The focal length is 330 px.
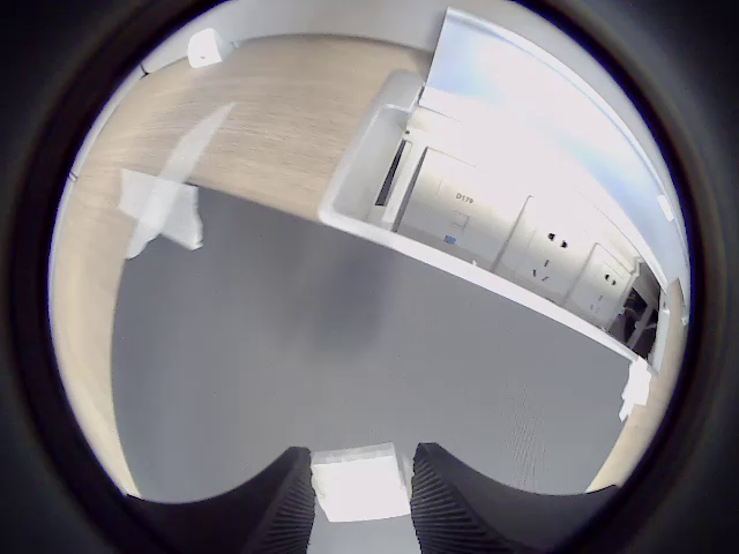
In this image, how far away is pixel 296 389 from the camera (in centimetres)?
13.0

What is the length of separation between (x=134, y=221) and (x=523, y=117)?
23.8 cm

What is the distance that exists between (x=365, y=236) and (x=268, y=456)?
11.3cm

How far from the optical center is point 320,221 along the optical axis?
13.7 cm

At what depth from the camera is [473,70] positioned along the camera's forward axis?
0.12m

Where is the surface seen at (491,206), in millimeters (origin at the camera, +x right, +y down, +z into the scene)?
(91, -62, 230)

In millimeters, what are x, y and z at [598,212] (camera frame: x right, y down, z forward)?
(166, -54, 168)

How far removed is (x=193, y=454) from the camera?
0.402 ft

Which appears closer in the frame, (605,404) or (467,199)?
(605,404)

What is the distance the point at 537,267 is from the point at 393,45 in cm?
22.3

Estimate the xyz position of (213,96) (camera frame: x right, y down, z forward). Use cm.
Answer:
(-10.7, -12.7, 14.5)

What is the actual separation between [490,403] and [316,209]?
11.7 cm

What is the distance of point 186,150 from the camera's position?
0.459 ft

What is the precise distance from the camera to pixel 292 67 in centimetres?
14.7

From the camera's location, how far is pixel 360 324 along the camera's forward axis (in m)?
0.13

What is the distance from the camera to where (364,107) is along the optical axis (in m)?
0.14

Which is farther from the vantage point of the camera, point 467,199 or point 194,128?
point 467,199

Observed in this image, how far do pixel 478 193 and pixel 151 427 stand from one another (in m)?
0.29

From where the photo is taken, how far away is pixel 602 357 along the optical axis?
13.6cm

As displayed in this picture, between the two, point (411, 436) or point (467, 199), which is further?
point (467, 199)

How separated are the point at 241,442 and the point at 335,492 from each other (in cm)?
5.1
